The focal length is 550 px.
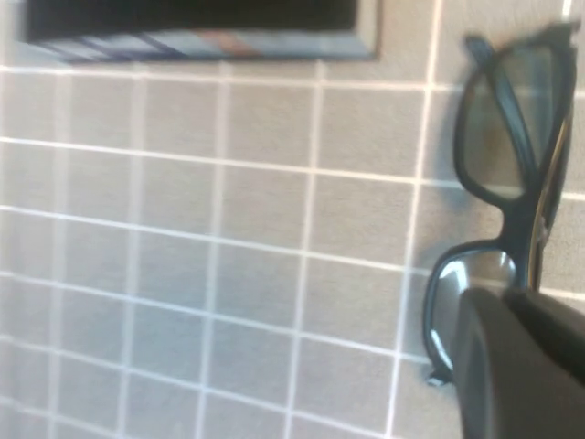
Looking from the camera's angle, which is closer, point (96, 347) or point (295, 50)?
point (295, 50)

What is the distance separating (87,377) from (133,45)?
0.18 meters

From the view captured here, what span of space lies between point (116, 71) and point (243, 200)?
101mm

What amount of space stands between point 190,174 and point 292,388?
0.396ft

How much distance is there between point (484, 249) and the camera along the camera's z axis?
231 mm

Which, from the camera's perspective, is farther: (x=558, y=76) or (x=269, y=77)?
(x=269, y=77)

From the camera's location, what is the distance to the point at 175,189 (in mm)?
291

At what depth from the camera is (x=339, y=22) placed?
0.22m

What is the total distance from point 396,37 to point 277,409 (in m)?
0.18

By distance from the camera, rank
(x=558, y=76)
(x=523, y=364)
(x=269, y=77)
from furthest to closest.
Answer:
(x=269, y=77) > (x=558, y=76) > (x=523, y=364)

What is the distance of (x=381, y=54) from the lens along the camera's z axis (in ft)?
0.81

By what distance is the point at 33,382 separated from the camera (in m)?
0.33

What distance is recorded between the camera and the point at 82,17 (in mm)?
259

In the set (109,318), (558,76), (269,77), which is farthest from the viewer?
(109,318)

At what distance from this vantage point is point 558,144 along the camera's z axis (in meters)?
0.23

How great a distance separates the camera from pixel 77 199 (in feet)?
1.03

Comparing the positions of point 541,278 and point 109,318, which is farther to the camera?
point 109,318

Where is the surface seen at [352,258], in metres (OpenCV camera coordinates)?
(0.032, 0.015, 0.260)

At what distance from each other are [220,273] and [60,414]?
0.14m

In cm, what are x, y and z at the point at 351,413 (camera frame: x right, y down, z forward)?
(3.2, 8.9, 26.2)

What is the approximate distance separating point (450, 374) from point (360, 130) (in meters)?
0.12

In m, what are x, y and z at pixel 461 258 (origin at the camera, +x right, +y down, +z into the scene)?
(0.075, 0.014, 0.236)

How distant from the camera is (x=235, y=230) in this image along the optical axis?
0.28 m
